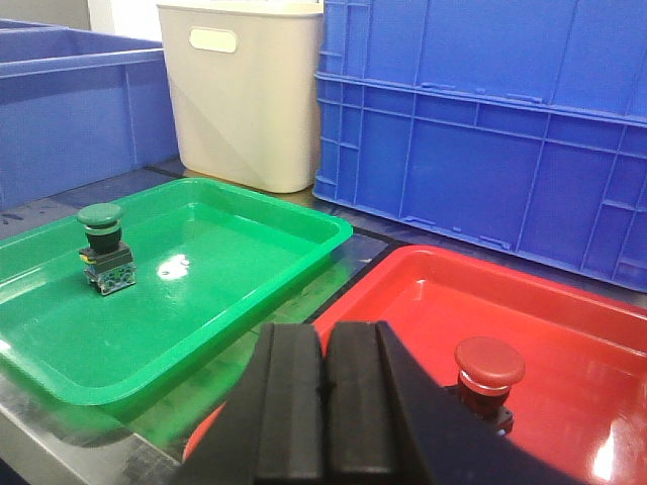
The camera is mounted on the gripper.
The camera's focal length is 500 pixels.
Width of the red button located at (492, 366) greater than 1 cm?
Yes.
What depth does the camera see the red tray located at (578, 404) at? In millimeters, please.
351 mm.
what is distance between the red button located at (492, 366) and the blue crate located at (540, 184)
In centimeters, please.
29.1 cm.
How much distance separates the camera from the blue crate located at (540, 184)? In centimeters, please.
50.5 cm.
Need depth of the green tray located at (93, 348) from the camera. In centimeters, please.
38.6 cm.
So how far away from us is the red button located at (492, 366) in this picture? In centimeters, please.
27.1 cm.
